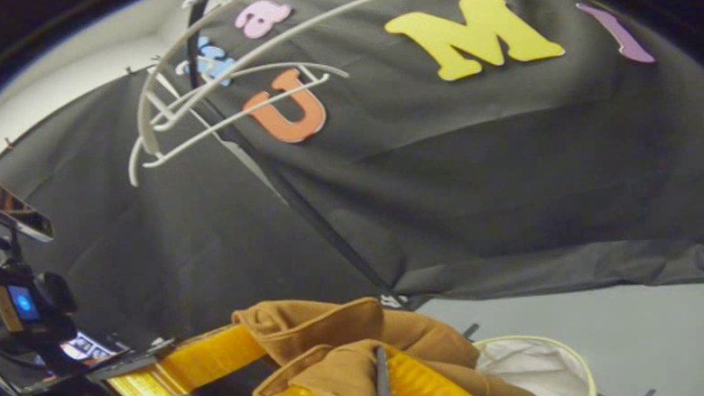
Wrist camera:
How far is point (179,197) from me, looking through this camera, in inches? 40.0 in
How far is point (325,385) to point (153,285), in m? 1.413 m
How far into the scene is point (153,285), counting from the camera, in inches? 43.7 in
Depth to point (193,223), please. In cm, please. 105.6 cm
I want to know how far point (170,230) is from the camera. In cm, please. 105.8 cm
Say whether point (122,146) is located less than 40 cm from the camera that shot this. nope
